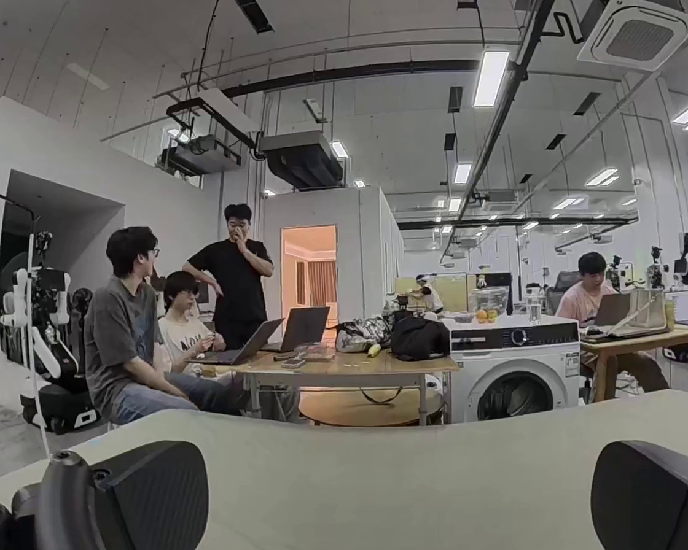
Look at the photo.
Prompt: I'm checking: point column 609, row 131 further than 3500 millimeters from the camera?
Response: Yep

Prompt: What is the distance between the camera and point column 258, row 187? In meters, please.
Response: About 6.548 meters

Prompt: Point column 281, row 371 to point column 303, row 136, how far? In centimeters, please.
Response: About 473.9 centimeters

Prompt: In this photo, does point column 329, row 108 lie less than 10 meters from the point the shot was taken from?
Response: Yep

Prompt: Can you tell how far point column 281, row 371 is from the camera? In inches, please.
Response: About 48.8 inches

